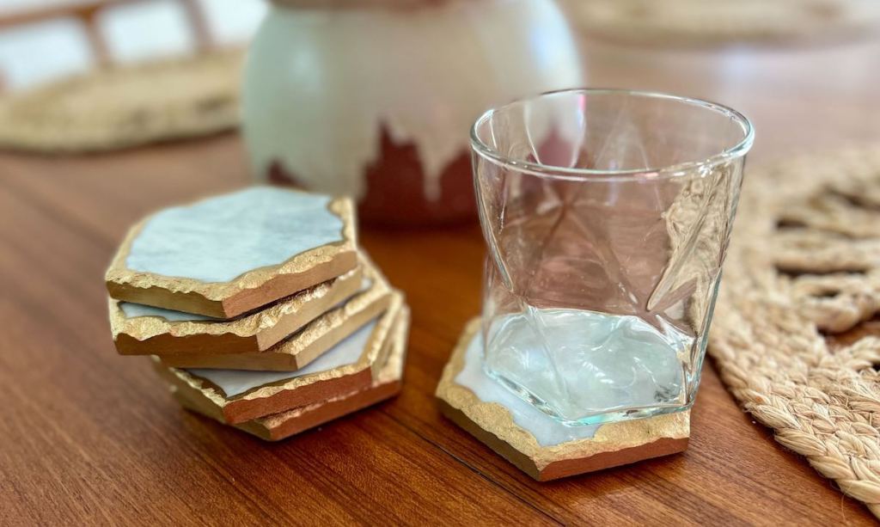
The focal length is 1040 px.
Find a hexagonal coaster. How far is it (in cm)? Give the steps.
Pixel: (540, 429)
Endpoints: (436, 389), (681, 450)
Size in pixels = sqrt((681 - 436)^2 + (450 - 389)^2) = 252 px
Real size ≈ 8.2 cm
Distance = focal length * real size / size in pixels = 1040 * 8.2 / 252 = 33.8 cm
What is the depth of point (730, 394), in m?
0.367
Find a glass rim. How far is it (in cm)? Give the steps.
Pixel: (616, 173)
Endpoints: (471, 146), (754, 136)
Size in pixels = sqrt((754 - 471)^2 + (146 - 136)^2) = 283 px
Real size ≈ 8.6 cm
Distance = focal length * real size / size in pixels = 1040 * 8.6 / 283 = 31.6 cm
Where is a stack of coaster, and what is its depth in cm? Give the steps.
Pixel: (259, 310)
Endpoints: (114, 260), (402, 358)
Size in pixels = sqrt((402 - 114)^2 + (358 - 260)^2) = 304 px
Real size ≈ 10.4 cm
Distance = focal length * real size / size in pixels = 1040 * 10.4 / 304 = 35.6 cm
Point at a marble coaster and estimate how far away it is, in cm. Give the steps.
Pixel: (235, 330)
Endpoints: (114, 343), (370, 285)
Size in pixels = sqrt((370 - 114)^2 + (343 - 285)^2) = 262 px
Real size ≈ 8.7 cm
Distance = focal length * real size / size in pixels = 1040 * 8.7 / 262 = 34.5 cm
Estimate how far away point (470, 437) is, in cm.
35.4
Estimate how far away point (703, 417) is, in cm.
35.5
